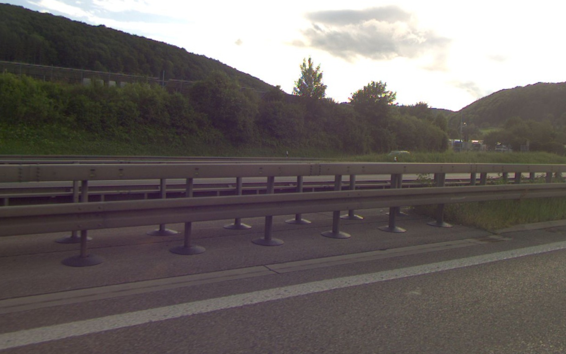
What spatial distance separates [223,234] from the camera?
7.20 metres

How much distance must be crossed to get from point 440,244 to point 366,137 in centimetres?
4916

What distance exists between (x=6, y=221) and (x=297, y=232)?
13.8ft

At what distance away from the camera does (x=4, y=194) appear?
6.31 meters

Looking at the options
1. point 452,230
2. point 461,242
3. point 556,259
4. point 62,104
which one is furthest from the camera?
point 62,104

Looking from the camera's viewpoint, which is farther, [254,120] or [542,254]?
[254,120]

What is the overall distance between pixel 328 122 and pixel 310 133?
361cm

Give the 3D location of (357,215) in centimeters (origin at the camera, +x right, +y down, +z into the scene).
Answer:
(152, 74, 939)

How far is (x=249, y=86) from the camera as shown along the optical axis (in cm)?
4793

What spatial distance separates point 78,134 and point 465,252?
3506cm

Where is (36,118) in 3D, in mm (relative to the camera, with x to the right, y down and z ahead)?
(-19259, -4421, 34978)

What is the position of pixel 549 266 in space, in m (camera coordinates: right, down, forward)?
(3.55, 1.14, 6.24)

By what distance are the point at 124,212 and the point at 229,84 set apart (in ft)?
142

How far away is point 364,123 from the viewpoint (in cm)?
5648

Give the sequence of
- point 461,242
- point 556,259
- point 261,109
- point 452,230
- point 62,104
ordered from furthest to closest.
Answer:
point 261,109 > point 62,104 > point 452,230 > point 461,242 > point 556,259

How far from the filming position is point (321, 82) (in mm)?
55244

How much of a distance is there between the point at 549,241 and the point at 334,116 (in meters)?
47.5

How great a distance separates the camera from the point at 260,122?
48712mm

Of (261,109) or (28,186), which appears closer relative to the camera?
(28,186)

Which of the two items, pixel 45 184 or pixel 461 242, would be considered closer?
pixel 45 184

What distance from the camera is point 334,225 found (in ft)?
25.4

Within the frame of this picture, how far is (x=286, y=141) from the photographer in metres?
49.5

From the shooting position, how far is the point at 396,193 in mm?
8083
